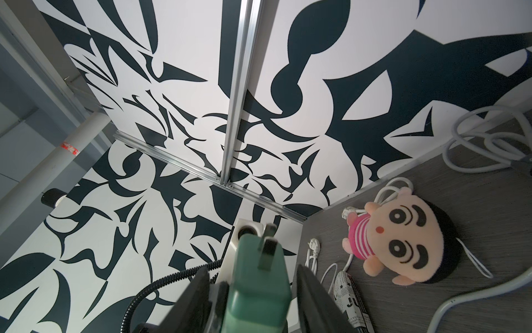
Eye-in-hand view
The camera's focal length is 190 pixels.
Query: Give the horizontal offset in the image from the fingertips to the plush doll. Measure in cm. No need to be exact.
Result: right: 20
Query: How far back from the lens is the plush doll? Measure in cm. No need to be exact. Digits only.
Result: 26
